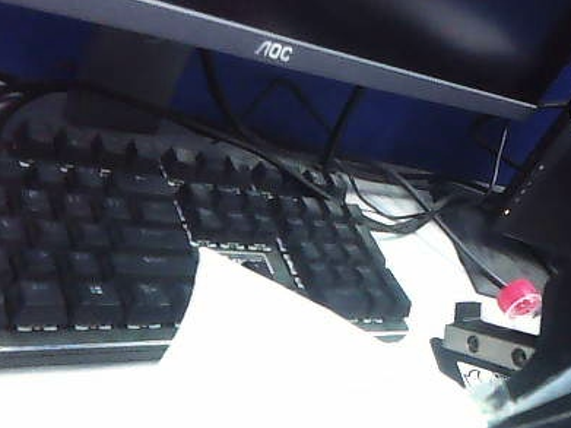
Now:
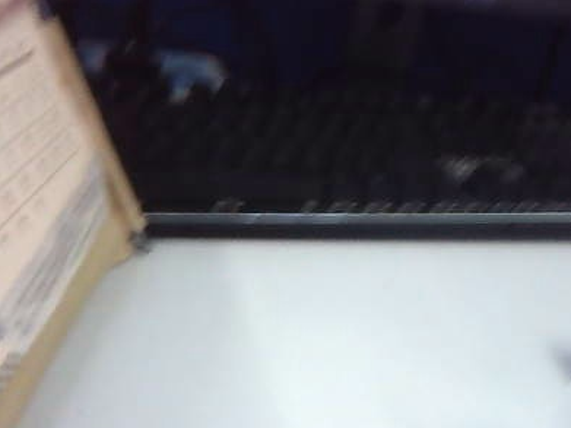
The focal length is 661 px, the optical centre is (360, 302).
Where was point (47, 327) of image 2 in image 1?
out of view
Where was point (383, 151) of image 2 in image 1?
[111, 242]
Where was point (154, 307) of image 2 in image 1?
out of view
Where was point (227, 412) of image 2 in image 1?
out of view
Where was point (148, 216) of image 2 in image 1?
out of view
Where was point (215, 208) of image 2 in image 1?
out of view
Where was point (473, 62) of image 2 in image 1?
[254, 91]
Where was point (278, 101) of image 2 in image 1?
out of view
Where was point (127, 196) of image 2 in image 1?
out of view
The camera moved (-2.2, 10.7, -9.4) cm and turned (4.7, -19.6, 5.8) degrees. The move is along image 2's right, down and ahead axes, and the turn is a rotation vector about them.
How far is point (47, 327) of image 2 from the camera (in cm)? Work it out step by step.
Same point in image 1: out of view, so can't triangulate
Estimated depth ≈ 27.8 cm
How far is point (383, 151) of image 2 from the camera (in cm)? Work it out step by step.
Same point in image 1: (111, 242)
Lens distortion: small
Corrected for the turn = (111, 242) rotated by (-4.7, 19.6, -5.8) degrees = (346, 312)
Shift in y = 312 − 151 = 161 px
Pixels from centre = 312 − 302 = 10 px
Depth = (focal length × move down − pixels from centre × move ahead) / shift = (661 × 10.7 − 10 × (-9.4)) / 161 = (7072.7 − (-94)) / 161 = 7166.7 / 161 = 44.5 cm
